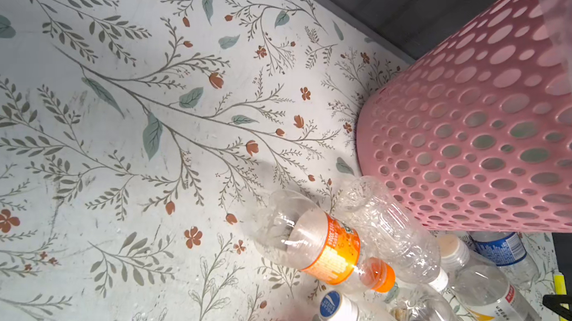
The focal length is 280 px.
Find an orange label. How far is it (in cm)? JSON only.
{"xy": [332, 267], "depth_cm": 24.8}
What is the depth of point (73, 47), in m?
0.229
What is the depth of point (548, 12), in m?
0.188
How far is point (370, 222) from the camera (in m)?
0.291
